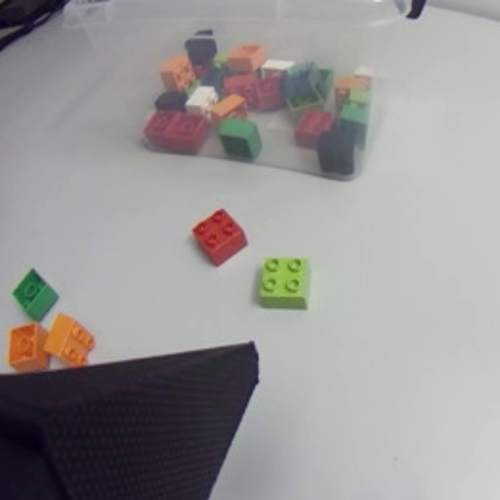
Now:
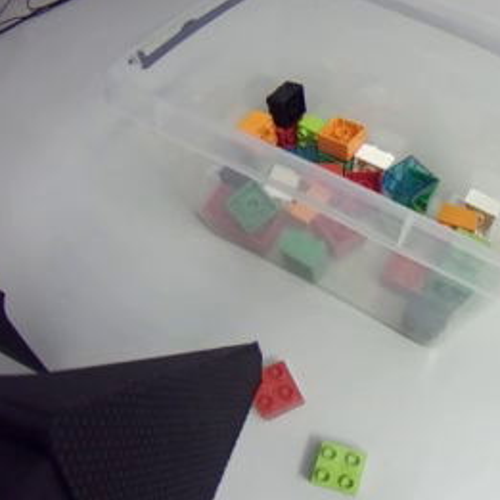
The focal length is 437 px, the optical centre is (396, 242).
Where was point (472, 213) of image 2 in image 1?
[358, 80]
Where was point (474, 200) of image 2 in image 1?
[359, 72]
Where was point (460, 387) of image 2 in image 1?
[385, 206]
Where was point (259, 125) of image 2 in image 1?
[179, 65]
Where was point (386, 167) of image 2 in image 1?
[287, 69]
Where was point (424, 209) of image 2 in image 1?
[324, 91]
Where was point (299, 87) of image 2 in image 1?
[210, 32]
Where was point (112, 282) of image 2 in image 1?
[73, 211]
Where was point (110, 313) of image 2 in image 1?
[73, 233]
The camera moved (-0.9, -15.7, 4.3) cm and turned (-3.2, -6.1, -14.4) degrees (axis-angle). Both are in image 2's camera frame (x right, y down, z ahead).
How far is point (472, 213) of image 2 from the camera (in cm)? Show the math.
Match in image 1: (358, 80)
Lens distortion: too large to triangulate
Estimated depth ≈ 35.9 cm
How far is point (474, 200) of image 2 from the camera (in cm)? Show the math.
Match in image 1: (359, 72)
Lens distortion: too large to triangulate
Estimated depth ≈ 36.7 cm
